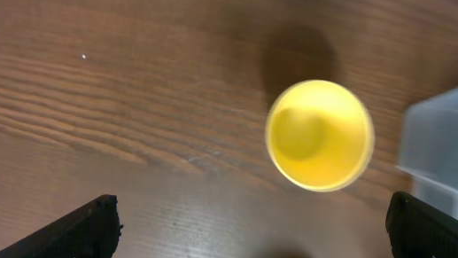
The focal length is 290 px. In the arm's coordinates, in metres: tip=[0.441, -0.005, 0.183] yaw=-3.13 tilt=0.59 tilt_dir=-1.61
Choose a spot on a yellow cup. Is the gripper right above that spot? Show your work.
Yellow cup: pixel (319, 128)
Going straight down, the gripper lands at: (239, 166)
Error right in the picture ≈ 0.078 m
Error up in the picture ≈ 0.038 m
Picture right, in the arm's axes = (cos(yaw), sin(yaw)) = (cos(-3.13), sin(-3.13)) = (-1.000, -0.012)
Picture up, in the arm's axes = (-sin(yaw), cos(yaw)) = (0.012, -1.000)
Move = error right · picture right + error up · picture up = 0.078 · (-1.000, -0.012) + 0.038 · (0.012, -1.000) = (-0.078, -0.039) m
Target = tip + move = (0.441, -0.005) + (-0.078, -0.039) = (0.363, -0.044) m
Distance to move = √((-0.078)² + (-0.039)²) = 0.087 m
Lined up (within 0.02 m)? 0.087 ≥ 0.02, so no
